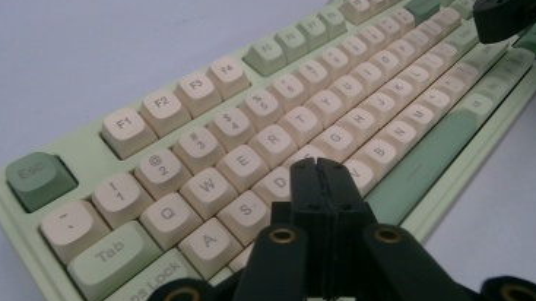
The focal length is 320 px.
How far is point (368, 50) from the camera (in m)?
0.20
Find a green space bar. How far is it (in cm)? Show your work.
Position in the image: (399, 192)
Endpoints: (409, 152), (437, 178)
Size in the image = sqrt((437 - 409)^2 + (178 - 152)^2) = 38 px
Real size: about 1.8 cm
Distance from the camera = focal length * real size / size in the image = 320 * 1.8 / 38 = 15.2 cm
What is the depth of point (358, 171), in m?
0.14
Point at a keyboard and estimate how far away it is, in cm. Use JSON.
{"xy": [371, 88], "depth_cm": 18.0}
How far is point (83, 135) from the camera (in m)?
0.14
